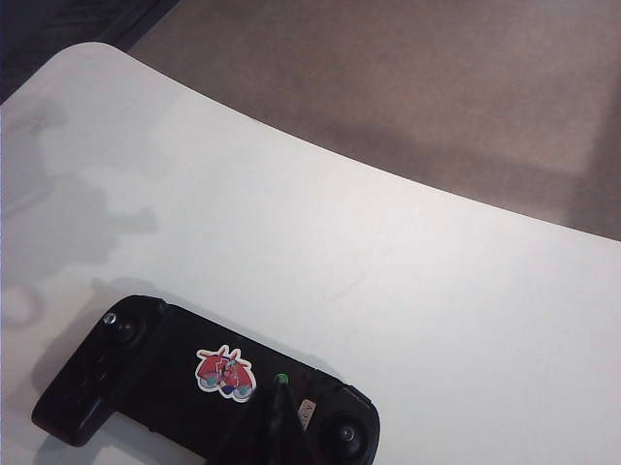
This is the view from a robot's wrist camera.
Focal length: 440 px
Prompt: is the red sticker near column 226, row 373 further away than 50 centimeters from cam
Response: No.

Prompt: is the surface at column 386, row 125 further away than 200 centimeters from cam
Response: No.

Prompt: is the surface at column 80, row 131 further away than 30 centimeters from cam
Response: Yes.

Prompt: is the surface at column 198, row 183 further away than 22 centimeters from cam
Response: Yes.

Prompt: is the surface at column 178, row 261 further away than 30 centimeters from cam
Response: Yes.

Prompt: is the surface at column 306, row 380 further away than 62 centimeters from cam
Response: No.

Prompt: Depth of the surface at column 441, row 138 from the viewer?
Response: 135.7 centimeters.

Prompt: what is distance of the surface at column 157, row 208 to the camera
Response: 40.2 centimeters.

